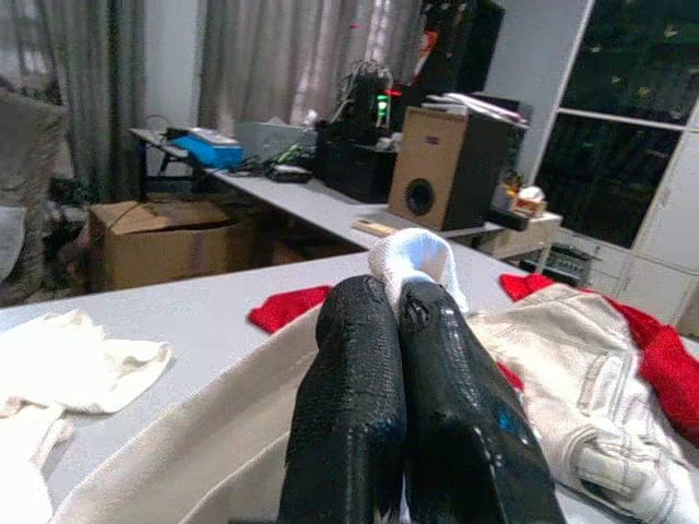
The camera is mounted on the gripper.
(1) Does the spot at <87, 323> fall at a range of less than 20 cm from the camera?
Solution: nope
(2) How far back from the lens is the spot at <416, 237>, in centimeters?
Solution: 9.9 cm
(3) Estimate the distance between the camera and the spot at <363, 330>. Measure in centimeters.
Solution: 7.3 cm
(4) checking depth order, the spot at <553, 301> or the spot at <423, 214> nearer the camera?
Solution: the spot at <553, 301>
